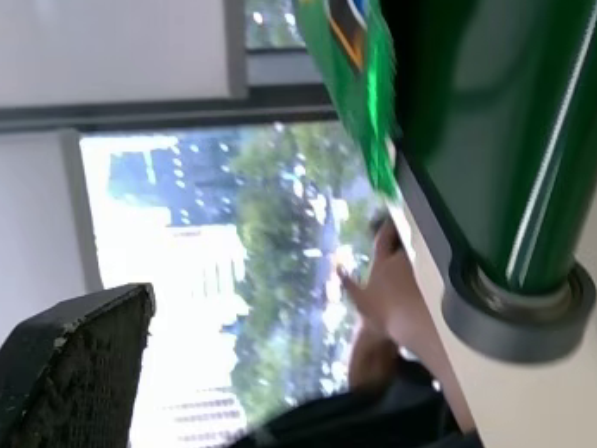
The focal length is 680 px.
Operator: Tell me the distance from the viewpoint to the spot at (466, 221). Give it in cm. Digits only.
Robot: 13.9
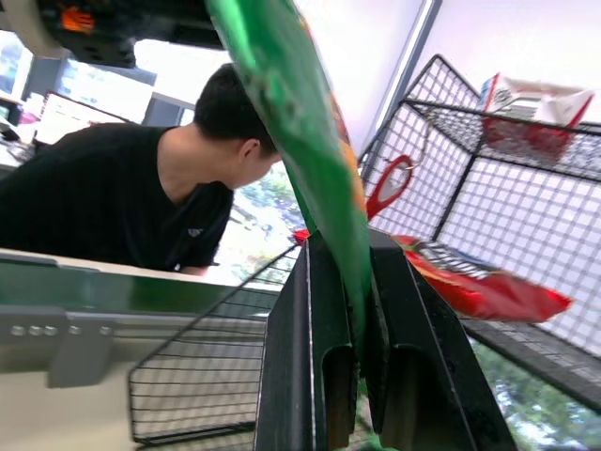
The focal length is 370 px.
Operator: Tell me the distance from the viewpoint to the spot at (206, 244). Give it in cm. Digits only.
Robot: 90.9
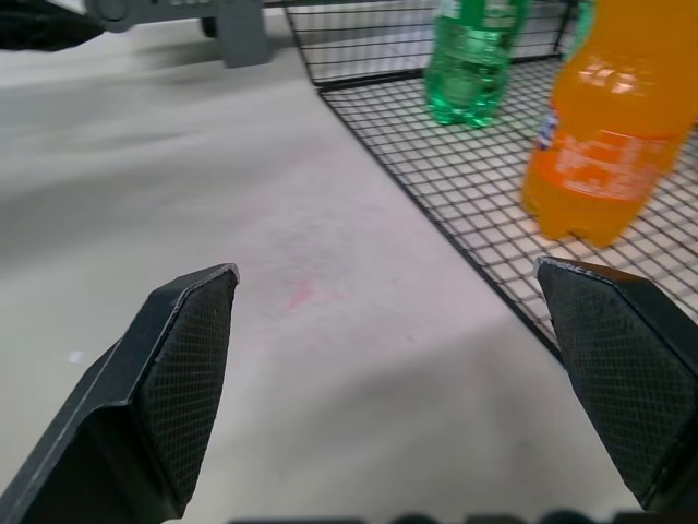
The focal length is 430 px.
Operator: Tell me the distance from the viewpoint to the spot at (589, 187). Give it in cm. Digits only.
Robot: 20.1
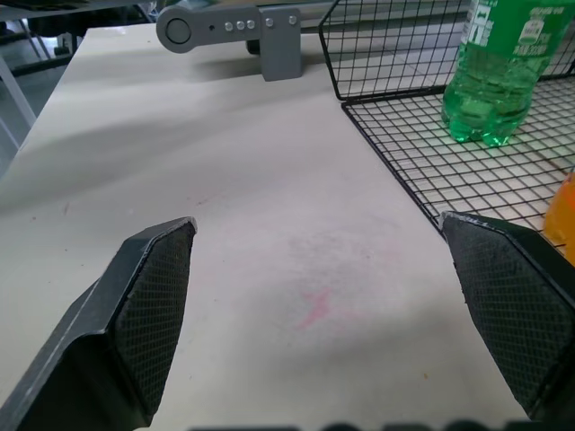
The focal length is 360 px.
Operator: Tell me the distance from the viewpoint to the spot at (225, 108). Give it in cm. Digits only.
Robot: 32.5
